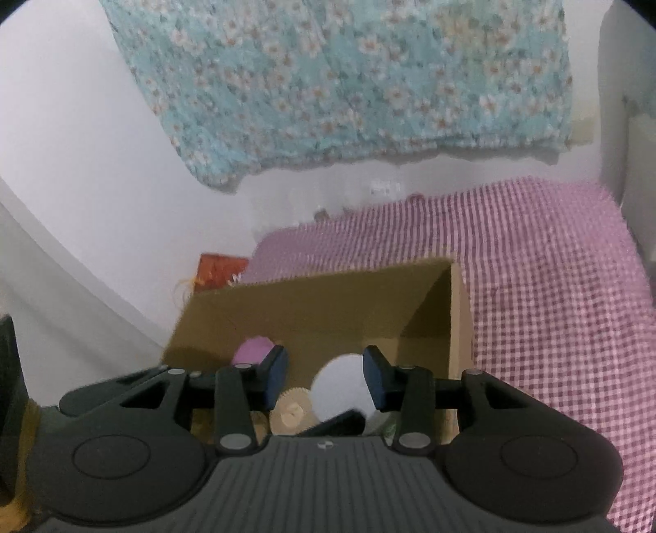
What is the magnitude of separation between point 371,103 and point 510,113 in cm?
36.3

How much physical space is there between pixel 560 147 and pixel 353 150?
0.598m

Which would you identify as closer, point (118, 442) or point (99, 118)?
point (118, 442)

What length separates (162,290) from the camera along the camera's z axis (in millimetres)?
846

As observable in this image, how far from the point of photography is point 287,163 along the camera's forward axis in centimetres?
93.3

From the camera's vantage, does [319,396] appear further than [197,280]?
No

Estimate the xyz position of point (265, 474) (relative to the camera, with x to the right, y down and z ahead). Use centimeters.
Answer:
(-1.1, 3.5, 4.6)

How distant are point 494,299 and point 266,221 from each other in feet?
3.450

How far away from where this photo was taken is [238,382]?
0.083m

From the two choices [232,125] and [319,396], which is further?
[232,125]

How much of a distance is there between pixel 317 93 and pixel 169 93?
511 millimetres

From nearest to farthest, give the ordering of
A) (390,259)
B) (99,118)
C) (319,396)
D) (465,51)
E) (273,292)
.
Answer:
(319,396)
(273,292)
(390,259)
(465,51)
(99,118)

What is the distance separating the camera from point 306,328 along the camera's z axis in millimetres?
333

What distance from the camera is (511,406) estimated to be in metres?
0.068

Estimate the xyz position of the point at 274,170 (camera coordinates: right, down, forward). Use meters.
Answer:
(-0.175, -0.373, 0.984)

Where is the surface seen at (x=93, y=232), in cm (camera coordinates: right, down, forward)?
(-64.3, -13.2, 66.3)

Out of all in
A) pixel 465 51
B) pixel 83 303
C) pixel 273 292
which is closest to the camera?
pixel 273 292

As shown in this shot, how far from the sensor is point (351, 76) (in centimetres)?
64.0

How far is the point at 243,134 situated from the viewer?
870 mm

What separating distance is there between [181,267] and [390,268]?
861 mm

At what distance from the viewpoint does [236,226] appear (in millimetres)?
1131

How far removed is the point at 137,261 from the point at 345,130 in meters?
0.706

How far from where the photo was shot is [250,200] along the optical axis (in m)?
1.130
